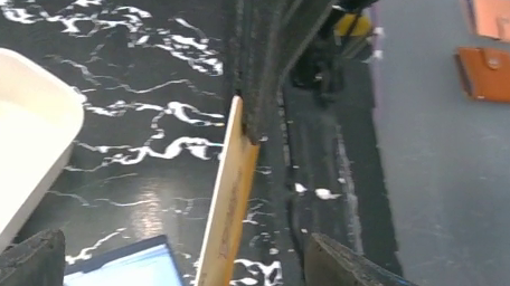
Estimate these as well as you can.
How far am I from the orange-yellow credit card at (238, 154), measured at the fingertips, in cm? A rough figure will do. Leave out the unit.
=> 4
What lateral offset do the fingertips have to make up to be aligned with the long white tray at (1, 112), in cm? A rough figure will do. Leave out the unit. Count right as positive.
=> -17
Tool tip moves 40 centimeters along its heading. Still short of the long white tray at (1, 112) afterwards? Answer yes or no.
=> no
